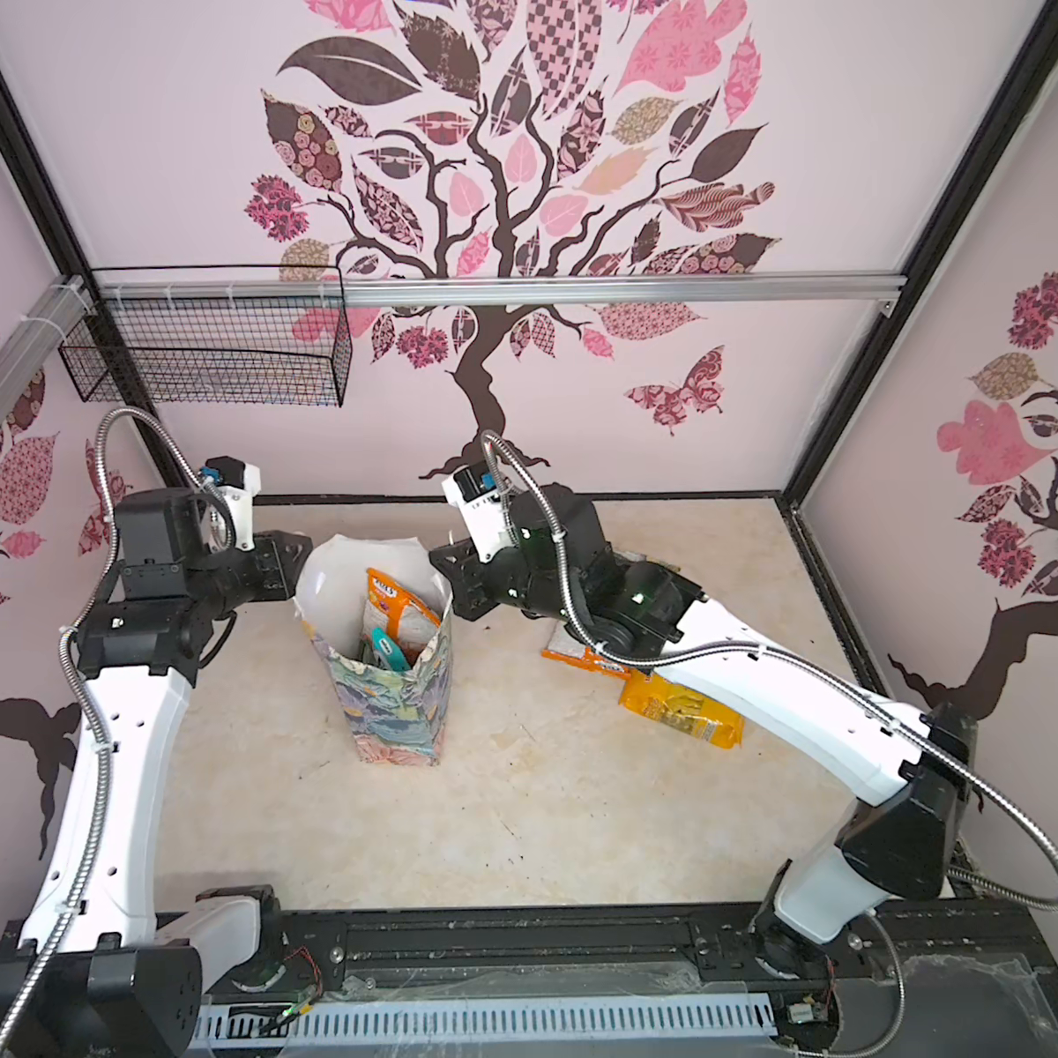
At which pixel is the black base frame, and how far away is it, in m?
(985, 978), 0.741 m
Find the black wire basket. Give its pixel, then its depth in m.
(265, 354), 0.819 m
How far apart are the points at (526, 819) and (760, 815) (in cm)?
31.4
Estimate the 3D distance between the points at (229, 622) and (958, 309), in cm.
105.8
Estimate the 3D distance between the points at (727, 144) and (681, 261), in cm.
15.4
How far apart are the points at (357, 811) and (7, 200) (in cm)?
89.5
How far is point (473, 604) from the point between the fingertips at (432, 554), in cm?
10.8
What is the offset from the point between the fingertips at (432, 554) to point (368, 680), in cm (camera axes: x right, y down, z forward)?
-7.2, 14.1, 0.4
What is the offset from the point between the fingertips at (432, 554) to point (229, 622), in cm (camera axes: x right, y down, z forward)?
-19.4, 6.7, -8.5
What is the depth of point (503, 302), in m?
0.99
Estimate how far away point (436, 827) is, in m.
0.85
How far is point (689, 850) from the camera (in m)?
0.83
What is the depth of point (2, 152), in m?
0.77
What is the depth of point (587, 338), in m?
1.04
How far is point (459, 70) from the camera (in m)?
0.74
